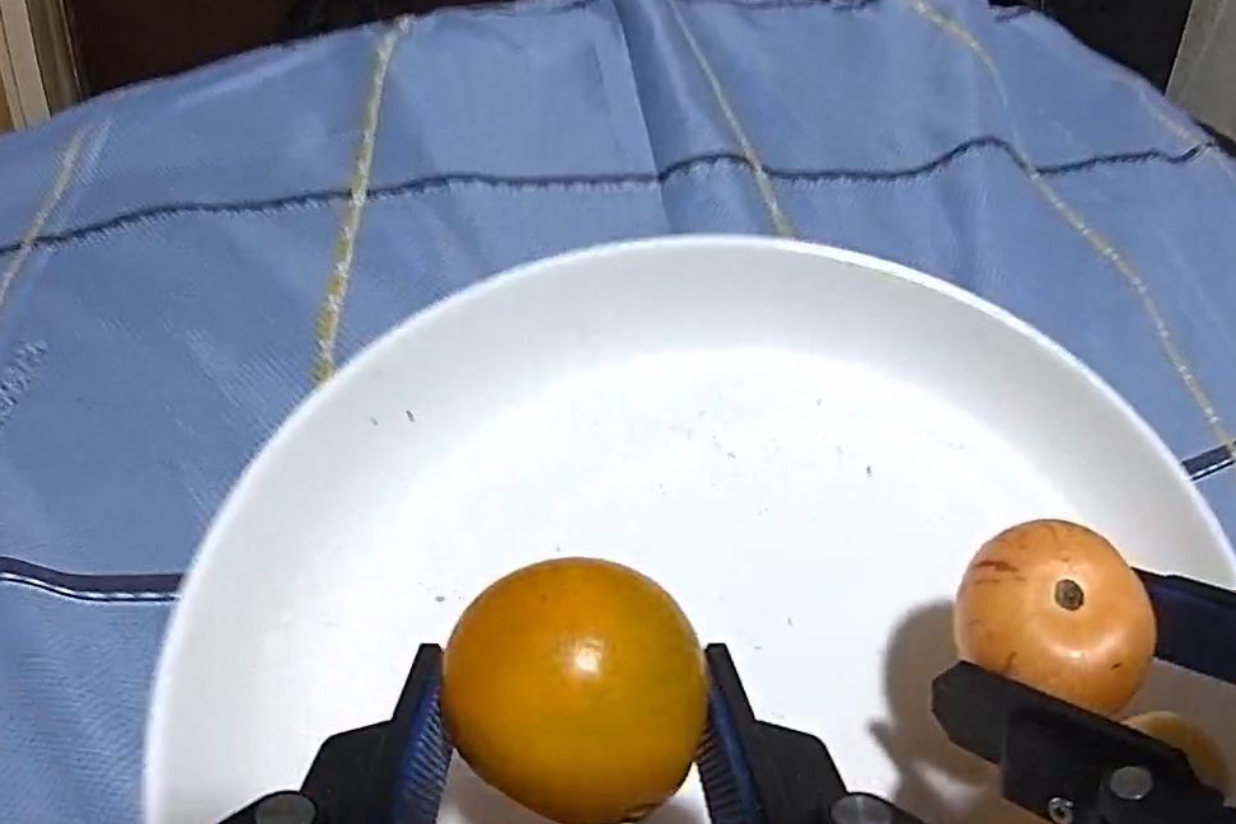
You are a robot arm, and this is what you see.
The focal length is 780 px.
Estimate the width of the smooth yellow-orange fruit seen at (576,688): is it below 2.7in? Reply YES or NO. -> YES
Please say whether the blue checked cloth seen at (74,351) appears left or right of the smooth yellow-orange fruit seen at (576,688) in the photo. -> left
Seen from the wrist camera, is moving the white plate seen at (710,402) toward the blue checked cloth seen at (74,351) a move to the right or to the left? -> left
